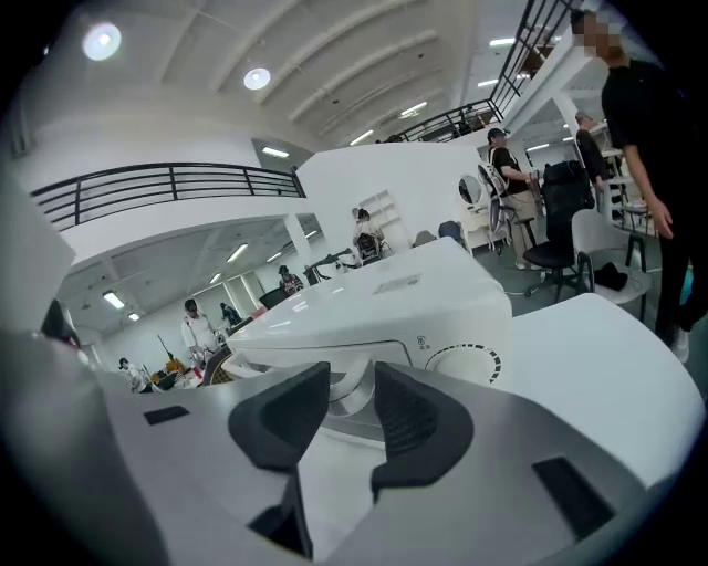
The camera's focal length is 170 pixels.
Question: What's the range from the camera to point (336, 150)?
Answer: 3.11 metres

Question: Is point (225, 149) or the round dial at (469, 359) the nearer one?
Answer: the round dial at (469, 359)

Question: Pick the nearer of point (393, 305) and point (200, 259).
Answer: point (393, 305)

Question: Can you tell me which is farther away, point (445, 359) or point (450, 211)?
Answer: point (450, 211)

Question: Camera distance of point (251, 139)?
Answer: 2.82 metres

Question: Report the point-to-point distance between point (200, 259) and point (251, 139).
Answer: 2.96 metres

